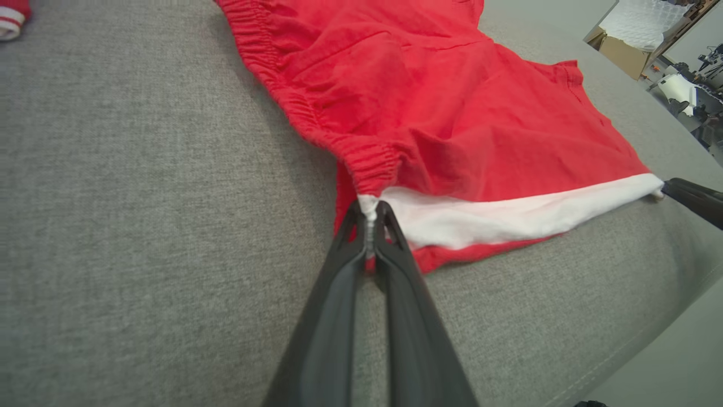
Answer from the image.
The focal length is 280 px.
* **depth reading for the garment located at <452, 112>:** 16.3cm
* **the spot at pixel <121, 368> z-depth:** 7.3cm
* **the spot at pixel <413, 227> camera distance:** 12.5cm
